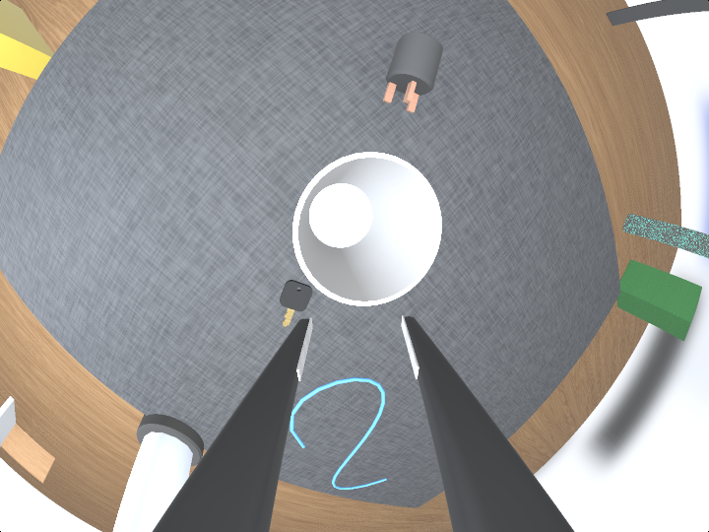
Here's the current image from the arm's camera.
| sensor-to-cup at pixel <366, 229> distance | 23.4 cm |
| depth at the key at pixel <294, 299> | 23.6 cm |
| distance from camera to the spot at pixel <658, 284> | 126.5 cm |
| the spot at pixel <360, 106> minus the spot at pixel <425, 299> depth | -6.8 cm |
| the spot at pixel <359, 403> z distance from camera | 29.5 cm |
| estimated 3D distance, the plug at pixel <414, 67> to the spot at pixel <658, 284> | 271.9 cm |
